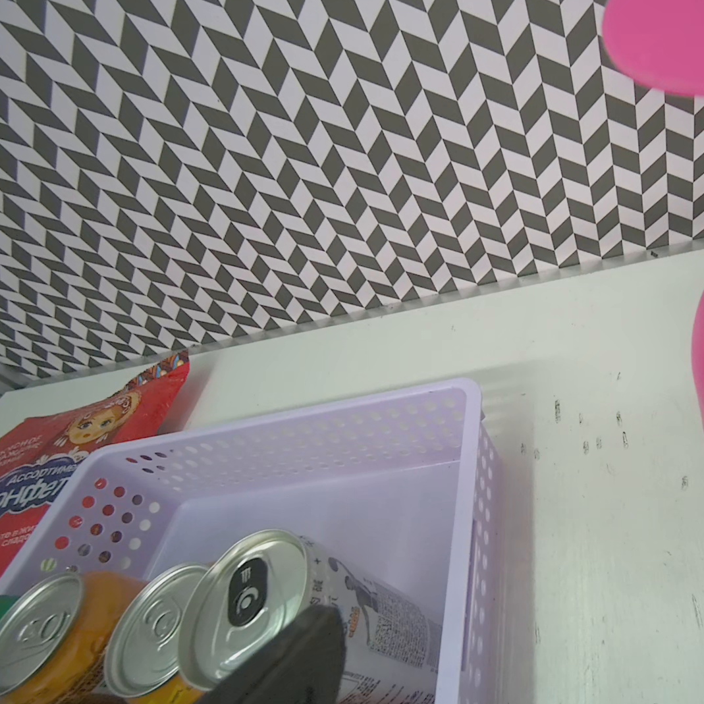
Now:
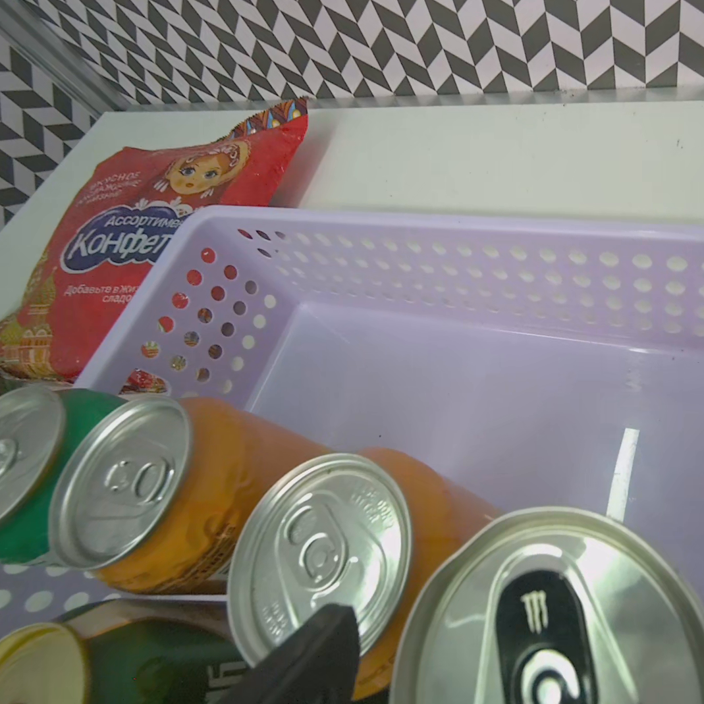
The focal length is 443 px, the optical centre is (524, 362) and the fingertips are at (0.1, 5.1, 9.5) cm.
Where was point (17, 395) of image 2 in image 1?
out of view
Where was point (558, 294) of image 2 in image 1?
[360, 446]
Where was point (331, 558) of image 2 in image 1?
[171, 622]
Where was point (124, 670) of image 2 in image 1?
out of view
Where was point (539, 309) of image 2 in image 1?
[354, 458]
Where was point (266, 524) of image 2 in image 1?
[132, 620]
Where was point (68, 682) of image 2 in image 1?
out of view
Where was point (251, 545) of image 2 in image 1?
[121, 635]
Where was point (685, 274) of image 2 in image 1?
[420, 414]
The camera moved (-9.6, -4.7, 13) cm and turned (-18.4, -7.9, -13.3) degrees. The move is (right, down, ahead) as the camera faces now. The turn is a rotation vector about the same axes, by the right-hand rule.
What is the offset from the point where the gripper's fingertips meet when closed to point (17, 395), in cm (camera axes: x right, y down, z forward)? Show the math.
Same point in image 1: out of view, so can't triangulate
Depth by eye ≈ 17.2 cm
Right of the camera = (x - centre x) · depth / focal length = (17 - 524) · 17.2 / 443 = -19.7 cm
Down from the camera = (y - centre y) · depth / focal length = (395 - 362) · 17.2 / 443 = 1.3 cm
Offset = (right, down, depth) - fingertips = (-19.7, 1.3, 17.2) - (0.1, 5.1, 9.5) = (-19.8, -3.8, 7.7) cm
Between the fingers? no
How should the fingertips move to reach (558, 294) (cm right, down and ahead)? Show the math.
Same point in image 1: (360, 446)
Lens distortion: small
Corrected for the turn = (360, 446) rotated by (18.4, 7.9, 13.3) degrees = (428, 271)
Parallax in x = 428 - 558 = -130 px
Pixels from centre = 428 - 524 = -96 px
Depth = (focal length · move right - pixels from centre · move ahead) / parallax = (443 · (-9.6) - (-96) · 13) / (-130) = (-4252.8 - (-1248)) / (-130) = -3004.8 / (-130) = 23.1 cm
Right of the camera ≈ 1.8 cm
Down from the camera ≈ -3.3 cm
Offset = (right, down, depth) - fingertips = (1.8, -3.3, 23.1) - (0.1, 5.1, 9.5) = (1.7, -8.4, 13.6) cm
Between the fingers? no
